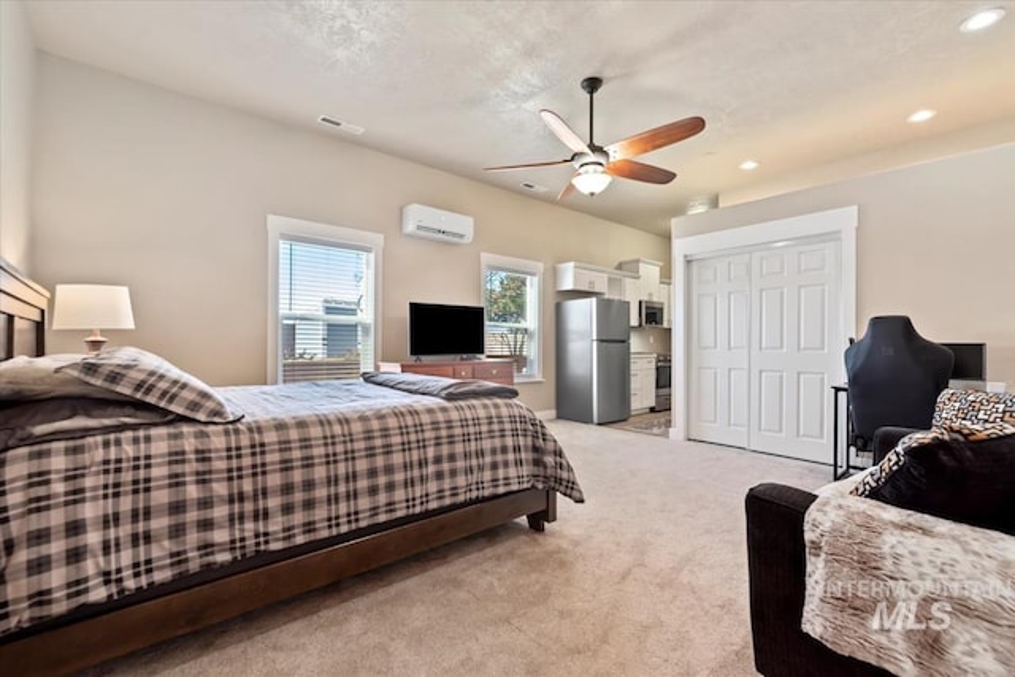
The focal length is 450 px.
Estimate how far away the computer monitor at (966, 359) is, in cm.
296.6
